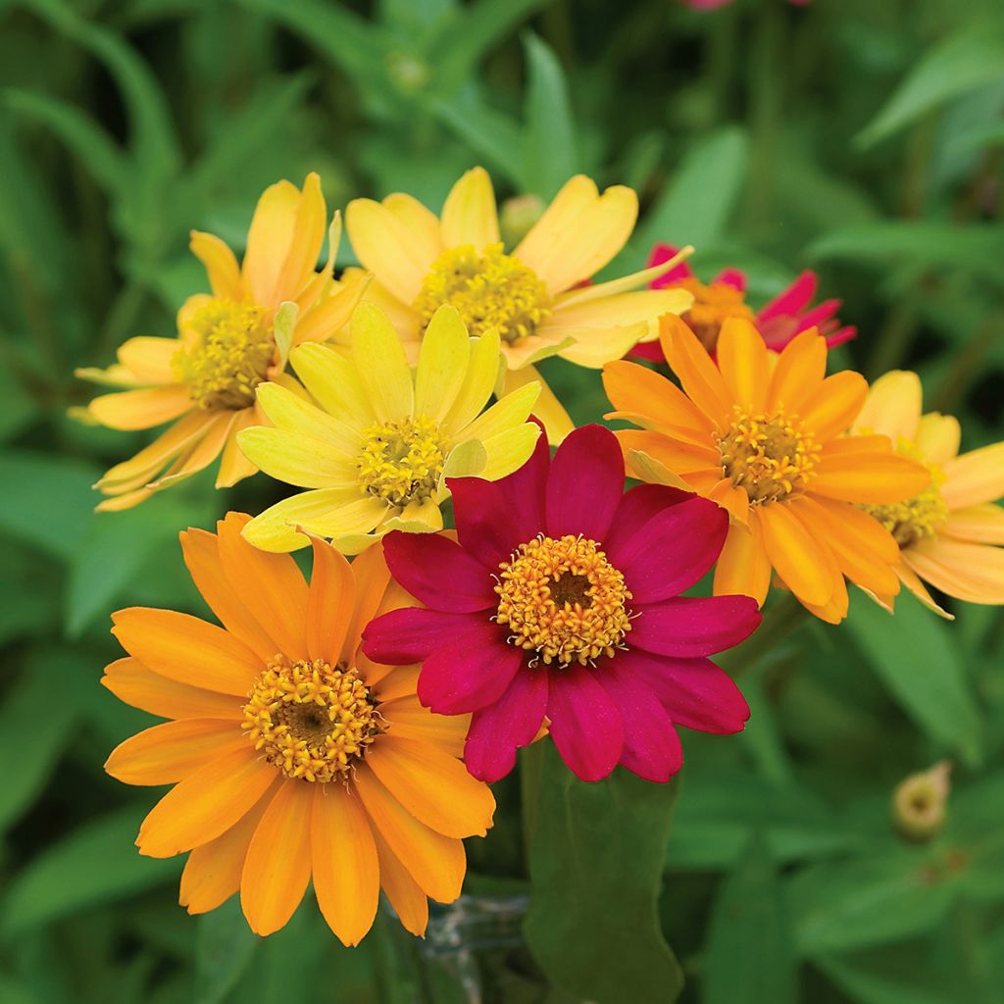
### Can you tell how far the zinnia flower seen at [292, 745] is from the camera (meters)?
The distance between the lens and the zinnia flower seen at [292, 745] is 0.23 m.

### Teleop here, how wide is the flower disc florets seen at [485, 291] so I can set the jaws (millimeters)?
The flower disc florets seen at [485, 291] measures 18 mm across.

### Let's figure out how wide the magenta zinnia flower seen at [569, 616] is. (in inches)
To fit around the magenta zinnia flower seen at [569, 616], the fingers should spread 2 in.

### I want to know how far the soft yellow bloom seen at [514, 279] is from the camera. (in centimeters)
The soft yellow bloom seen at [514, 279] has a depth from the camera of 26 cm.

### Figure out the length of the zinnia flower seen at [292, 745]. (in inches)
The span of the zinnia flower seen at [292, 745] along its longest direction is 2 in.

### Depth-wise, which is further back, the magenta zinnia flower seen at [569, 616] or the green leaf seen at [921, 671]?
Of the pair the magenta zinnia flower seen at [569, 616] and the green leaf seen at [921, 671], the one farther out is the green leaf.

